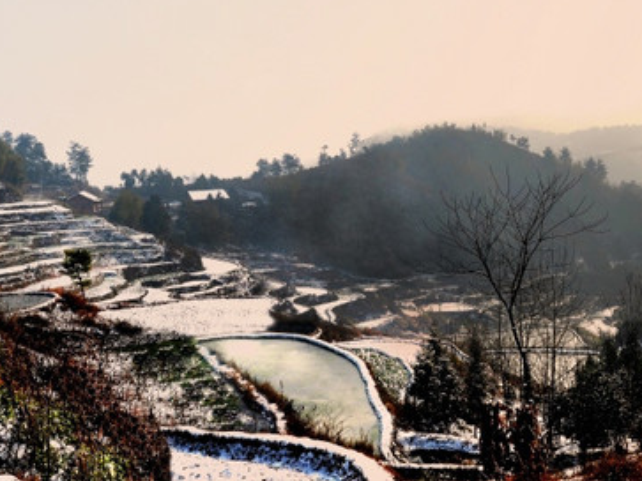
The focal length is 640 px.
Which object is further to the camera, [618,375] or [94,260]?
[94,260]

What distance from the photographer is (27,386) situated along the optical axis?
11364 millimetres

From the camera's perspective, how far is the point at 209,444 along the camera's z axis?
12.1 m

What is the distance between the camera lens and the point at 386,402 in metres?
21.1

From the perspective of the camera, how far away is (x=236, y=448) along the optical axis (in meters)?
11.6

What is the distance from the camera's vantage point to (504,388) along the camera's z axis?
994 inches

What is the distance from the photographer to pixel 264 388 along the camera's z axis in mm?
19894

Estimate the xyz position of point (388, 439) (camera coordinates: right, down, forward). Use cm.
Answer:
(168, 513, 1646)

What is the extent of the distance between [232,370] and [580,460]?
1123cm

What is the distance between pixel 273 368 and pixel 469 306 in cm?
5296

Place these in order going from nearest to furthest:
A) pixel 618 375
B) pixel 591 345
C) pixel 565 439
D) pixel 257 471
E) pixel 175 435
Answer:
pixel 257 471 → pixel 175 435 → pixel 565 439 → pixel 618 375 → pixel 591 345

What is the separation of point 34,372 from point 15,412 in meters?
3.09

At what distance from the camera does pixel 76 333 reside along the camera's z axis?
81.4ft

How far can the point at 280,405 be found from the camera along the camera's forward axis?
18525mm

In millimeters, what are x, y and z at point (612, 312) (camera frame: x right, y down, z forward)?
(33617, 8402, 75897)

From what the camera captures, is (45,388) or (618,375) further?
(618,375)

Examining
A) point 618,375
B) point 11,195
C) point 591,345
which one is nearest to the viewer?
point 618,375

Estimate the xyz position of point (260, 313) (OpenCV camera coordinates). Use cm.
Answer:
(-356, 425, 3667)

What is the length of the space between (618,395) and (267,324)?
16915 millimetres

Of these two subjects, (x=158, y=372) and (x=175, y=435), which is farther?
(x=158, y=372)

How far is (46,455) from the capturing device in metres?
9.01

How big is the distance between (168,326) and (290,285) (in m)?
45.1

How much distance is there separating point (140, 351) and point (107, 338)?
208cm
